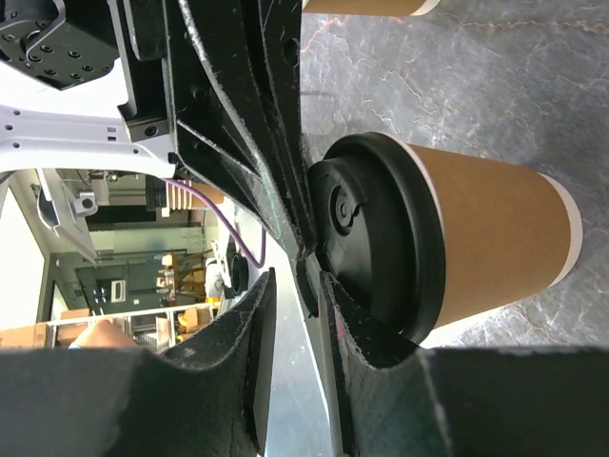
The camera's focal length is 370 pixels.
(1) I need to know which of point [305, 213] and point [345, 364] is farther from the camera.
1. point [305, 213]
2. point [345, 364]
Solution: 1.
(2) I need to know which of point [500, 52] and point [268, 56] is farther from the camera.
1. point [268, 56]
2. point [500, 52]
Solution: 2.
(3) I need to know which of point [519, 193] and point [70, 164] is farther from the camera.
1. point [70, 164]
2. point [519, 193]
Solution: 1.
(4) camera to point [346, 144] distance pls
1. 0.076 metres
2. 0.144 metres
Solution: 2.
